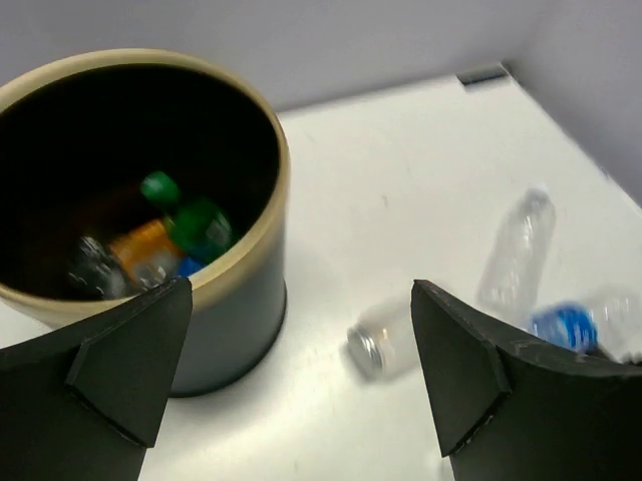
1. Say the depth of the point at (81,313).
Approximately 20.7 cm
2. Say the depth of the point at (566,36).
Approximately 70.8 cm
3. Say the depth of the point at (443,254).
Approximately 55.6 cm
